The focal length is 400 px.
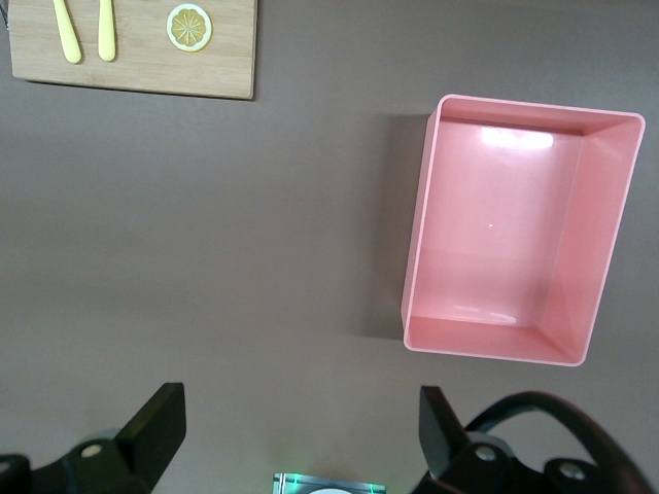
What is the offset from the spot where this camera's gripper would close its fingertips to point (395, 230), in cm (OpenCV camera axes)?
(10.5, -8.7, 42.8)

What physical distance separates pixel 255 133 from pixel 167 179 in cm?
14.8

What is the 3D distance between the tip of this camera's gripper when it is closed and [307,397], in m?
0.525

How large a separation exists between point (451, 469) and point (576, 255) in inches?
21.85

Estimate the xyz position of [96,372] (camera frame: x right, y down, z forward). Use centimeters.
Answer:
(-39.0, 20.4, 65.2)

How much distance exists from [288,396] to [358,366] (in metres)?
0.127

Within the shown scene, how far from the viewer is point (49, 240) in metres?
0.606

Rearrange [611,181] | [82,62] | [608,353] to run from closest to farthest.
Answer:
[611,181] < [82,62] < [608,353]

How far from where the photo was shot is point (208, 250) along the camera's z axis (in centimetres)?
60.5

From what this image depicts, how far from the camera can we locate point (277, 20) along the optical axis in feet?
1.755

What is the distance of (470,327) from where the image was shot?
59.9 cm

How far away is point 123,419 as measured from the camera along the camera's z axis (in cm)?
67.0

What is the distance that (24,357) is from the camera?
0.650m

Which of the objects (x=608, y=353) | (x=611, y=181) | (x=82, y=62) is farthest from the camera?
(x=608, y=353)

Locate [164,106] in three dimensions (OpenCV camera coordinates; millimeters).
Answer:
(-238, -202, 561)

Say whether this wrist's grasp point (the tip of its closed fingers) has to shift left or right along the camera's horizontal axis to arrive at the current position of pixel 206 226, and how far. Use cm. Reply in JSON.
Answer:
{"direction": "left", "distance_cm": 17.7}

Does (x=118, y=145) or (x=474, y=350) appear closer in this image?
(x=474, y=350)

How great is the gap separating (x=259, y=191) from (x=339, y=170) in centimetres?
12.0

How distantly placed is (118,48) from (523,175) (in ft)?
1.935

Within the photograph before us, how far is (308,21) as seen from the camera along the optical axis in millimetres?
535

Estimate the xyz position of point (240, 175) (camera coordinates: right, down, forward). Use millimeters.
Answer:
(-133, -107, 580)

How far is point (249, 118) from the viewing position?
1.848 ft

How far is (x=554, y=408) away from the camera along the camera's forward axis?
30.4 cm

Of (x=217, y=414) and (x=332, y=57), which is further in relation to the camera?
(x=217, y=414)

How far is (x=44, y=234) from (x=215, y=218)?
268 mm

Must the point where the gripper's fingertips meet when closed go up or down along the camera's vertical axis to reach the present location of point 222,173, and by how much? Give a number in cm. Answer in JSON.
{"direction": "up", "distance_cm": 16.9}

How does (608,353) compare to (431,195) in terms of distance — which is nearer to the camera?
(431,195)
